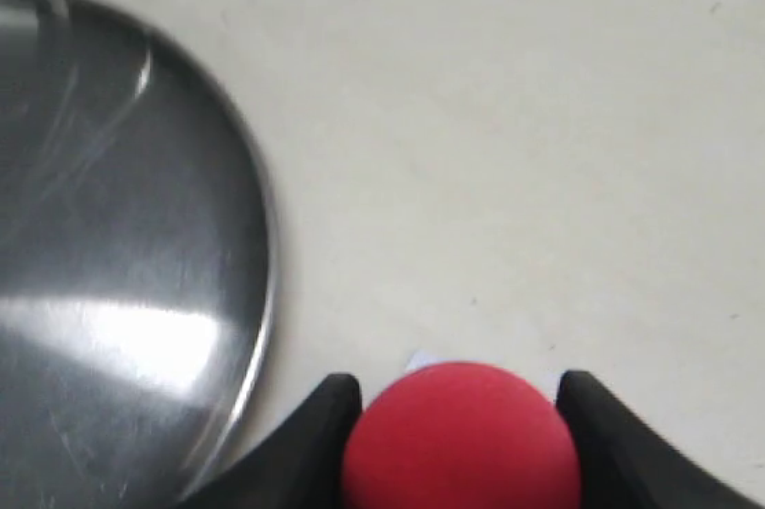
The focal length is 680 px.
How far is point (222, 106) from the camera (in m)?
0.279
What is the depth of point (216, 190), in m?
0.278
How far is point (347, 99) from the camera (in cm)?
29.5
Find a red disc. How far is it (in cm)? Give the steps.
Position in the image: (462, 476)
Edges: (343, 486), (579, 486)
Span in pixels = 579 - 343 = 236 px
Actual span ≈ 3.4 cm
Depth = focal length * actual span / span in pixels = 680 * 3.4 / 236 = 9.8 cm
